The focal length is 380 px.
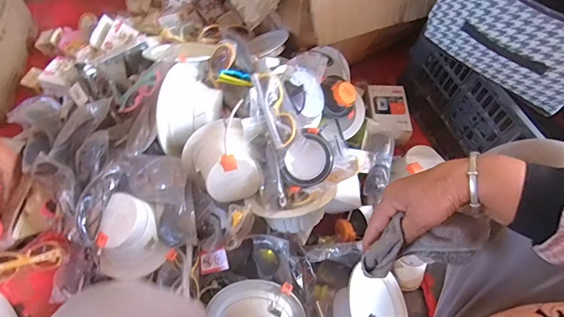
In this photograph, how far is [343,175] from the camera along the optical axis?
0.723 m

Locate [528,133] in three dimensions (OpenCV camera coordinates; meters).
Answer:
(0.467, -0.048, 0.724)

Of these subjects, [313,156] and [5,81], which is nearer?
[313,156]

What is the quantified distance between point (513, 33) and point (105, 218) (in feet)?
2.557

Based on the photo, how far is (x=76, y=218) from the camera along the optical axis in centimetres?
66.0

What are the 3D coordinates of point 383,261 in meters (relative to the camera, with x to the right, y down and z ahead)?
(0.110, 0.111, 0.415)

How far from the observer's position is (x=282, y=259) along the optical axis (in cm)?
70.3

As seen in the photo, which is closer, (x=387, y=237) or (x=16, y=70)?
(x=387, y=237)

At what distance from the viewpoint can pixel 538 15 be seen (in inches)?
23.58

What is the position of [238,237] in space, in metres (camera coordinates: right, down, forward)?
(-0.077, 0.138, 0.665)

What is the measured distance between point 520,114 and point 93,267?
863 mm

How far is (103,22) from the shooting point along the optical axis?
0.947 m

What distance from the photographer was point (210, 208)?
0.756 m

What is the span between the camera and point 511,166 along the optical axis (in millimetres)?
359

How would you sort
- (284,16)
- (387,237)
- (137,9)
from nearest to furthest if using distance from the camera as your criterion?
(387,237) < (284,16) < (137,9)

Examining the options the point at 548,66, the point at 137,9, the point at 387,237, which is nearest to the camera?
the point at 387,237

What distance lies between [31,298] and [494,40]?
970mm

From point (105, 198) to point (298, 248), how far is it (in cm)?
36.7

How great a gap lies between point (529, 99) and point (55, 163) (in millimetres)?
910

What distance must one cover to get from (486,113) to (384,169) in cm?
24.3

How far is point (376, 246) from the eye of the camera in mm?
414

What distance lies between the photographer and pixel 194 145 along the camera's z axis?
2.275 ft

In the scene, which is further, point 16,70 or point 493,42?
point 16,70
